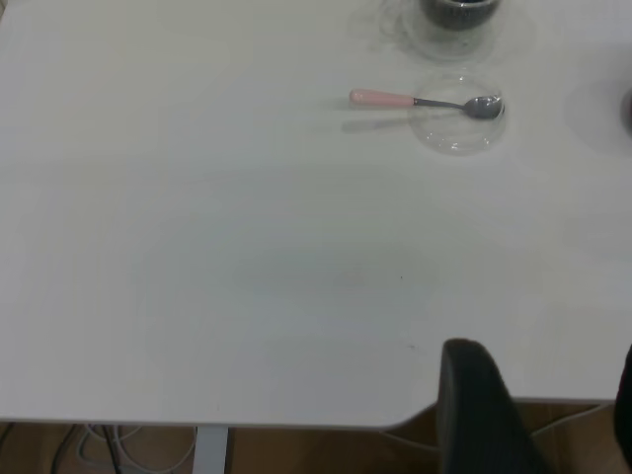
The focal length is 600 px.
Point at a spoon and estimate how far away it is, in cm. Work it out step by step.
Location: (486, 108)
Edges: (350, 100), (502, 107)
Size in the image = √((502 - 350)² + (107 - 100)²) = 152 px
True size ≈ 13.9 cm
Depth = focal length × true size / size in the image = 600 × 13.9 / 152 = 54.9 cm
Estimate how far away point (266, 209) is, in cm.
52.7
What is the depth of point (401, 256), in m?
0.505
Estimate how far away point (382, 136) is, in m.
0.556
